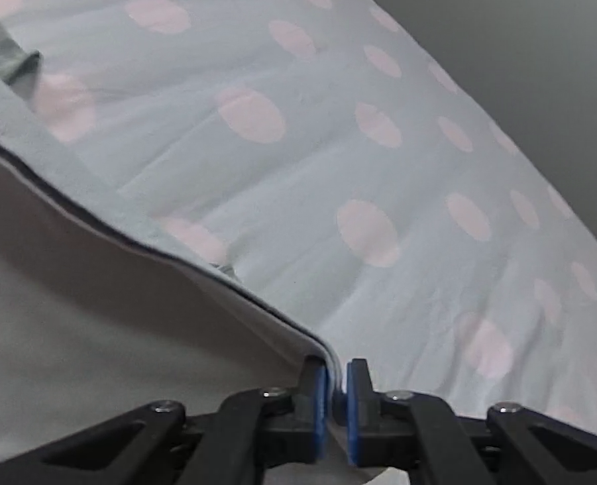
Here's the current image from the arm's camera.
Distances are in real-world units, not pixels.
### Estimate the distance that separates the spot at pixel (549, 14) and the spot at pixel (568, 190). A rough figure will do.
556mm

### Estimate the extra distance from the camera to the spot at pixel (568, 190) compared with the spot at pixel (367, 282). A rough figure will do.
992mm

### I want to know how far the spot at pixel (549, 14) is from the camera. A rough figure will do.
1236mm

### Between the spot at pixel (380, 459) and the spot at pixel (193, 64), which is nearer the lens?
the spot at pixel (380, 459)

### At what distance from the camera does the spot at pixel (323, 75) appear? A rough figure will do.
552mm

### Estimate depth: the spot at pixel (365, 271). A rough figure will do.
404mm

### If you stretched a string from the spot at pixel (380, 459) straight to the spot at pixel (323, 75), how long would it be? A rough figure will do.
520mm

